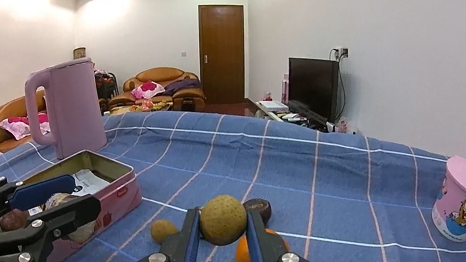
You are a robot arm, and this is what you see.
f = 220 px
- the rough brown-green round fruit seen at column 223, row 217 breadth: 0.024 meters.
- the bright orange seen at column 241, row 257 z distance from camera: 0.177 meters.
